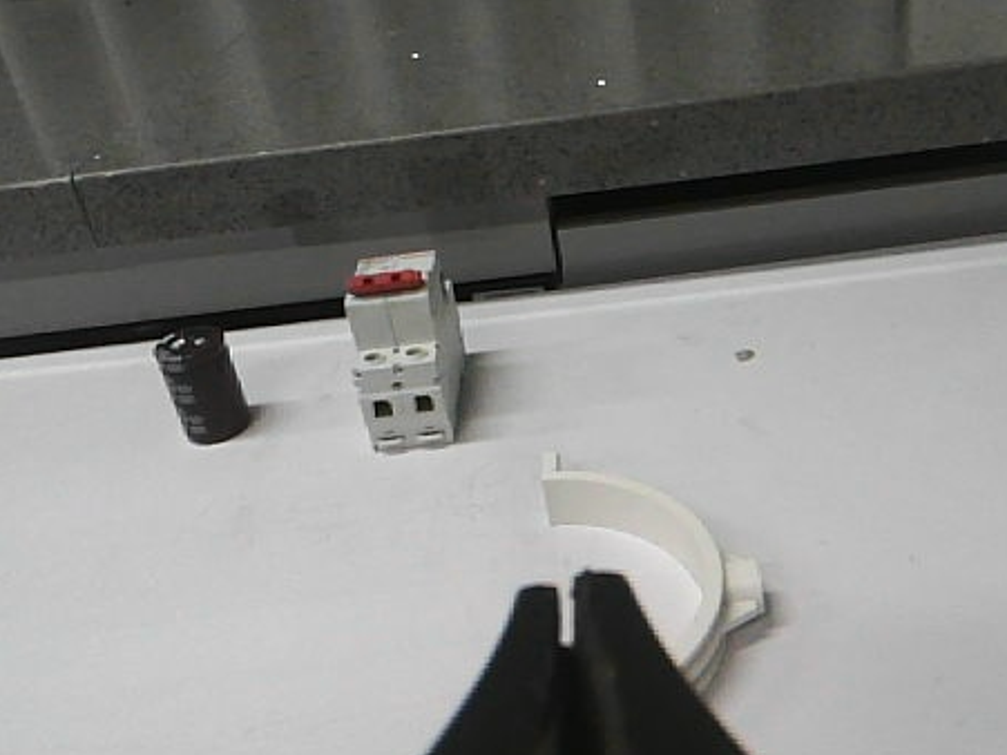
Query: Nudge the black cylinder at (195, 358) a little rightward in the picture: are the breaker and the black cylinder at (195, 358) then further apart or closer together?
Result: Closer together
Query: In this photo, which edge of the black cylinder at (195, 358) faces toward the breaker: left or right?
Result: Right
